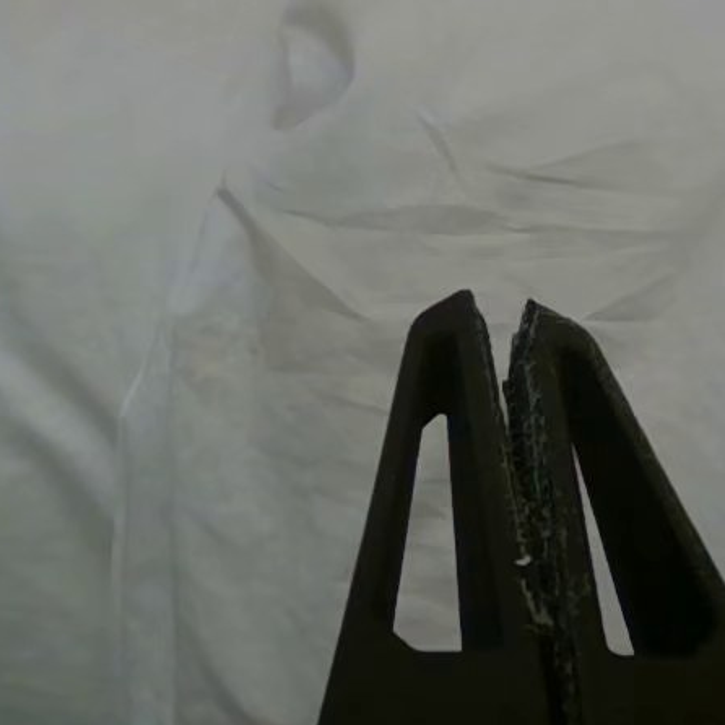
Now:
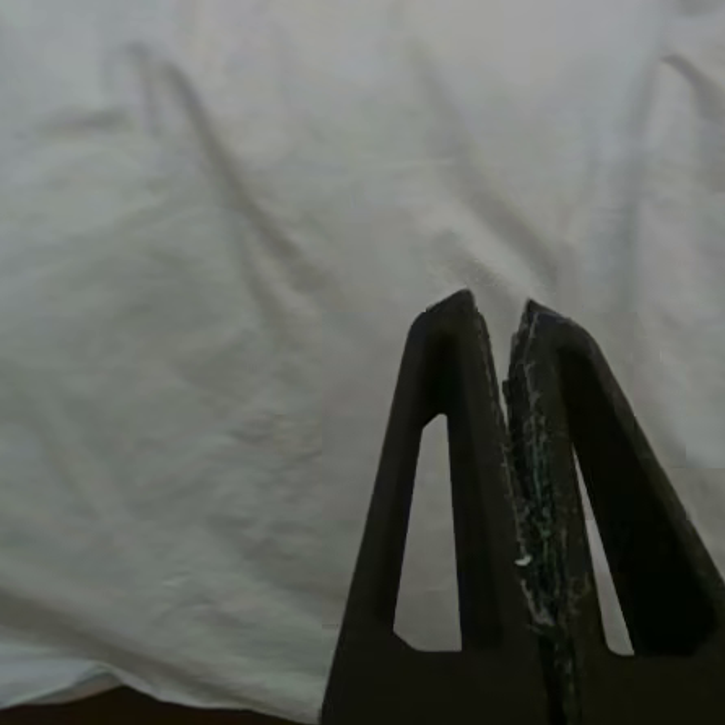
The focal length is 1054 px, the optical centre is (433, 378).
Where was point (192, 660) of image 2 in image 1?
out of view
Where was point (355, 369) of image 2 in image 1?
out of view
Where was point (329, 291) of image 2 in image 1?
out of view
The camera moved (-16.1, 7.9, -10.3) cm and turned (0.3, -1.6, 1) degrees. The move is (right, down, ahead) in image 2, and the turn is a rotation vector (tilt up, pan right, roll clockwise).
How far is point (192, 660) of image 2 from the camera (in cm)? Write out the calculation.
Same point in image 1: out of view, so can't triangulate
Estimated depth ≈ 59.1 cm
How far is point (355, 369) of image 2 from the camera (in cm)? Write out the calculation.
Same point in image 1: out of view, so can't triangulate
Estimated depth ≈ 51.7 cm
